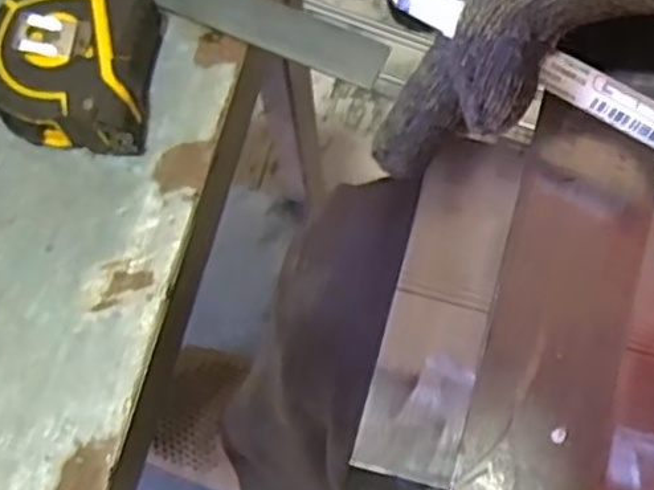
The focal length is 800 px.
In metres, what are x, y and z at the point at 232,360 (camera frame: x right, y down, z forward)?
(-0.083, 0.102, 0.704)

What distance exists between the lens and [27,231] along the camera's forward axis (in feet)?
1.16

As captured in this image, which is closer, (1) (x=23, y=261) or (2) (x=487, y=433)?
(2) (x=487, y=433)

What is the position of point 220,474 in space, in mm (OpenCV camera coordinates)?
(-86, 186, 651)

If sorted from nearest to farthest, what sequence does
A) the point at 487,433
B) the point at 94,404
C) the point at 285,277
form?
the point at 487,433 < the point at 285,277 < the point at 94,404

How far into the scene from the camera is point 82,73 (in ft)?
1.11

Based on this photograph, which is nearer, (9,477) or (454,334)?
(454,334)

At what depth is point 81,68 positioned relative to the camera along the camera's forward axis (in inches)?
13.42

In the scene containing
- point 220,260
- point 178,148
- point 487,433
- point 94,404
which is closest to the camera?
point 487,433

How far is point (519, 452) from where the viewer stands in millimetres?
241

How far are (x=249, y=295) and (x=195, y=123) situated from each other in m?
0.39

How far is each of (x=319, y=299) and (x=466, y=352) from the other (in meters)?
0.06

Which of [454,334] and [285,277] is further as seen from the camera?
[285,277]

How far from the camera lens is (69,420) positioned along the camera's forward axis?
32.6 cm

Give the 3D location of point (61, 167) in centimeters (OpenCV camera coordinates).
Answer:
(-11.9, -3.5, 36.2)

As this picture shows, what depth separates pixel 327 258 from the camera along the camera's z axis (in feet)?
0.92

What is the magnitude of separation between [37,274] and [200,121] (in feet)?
0.32

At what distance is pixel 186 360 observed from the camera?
68.7 centimetres

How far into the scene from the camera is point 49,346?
0.34m

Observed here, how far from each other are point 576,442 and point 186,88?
23.5 centimetres

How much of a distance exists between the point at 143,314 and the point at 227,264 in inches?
16.07

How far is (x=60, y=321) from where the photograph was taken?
0.34 metres

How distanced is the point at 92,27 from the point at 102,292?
115 millimetres
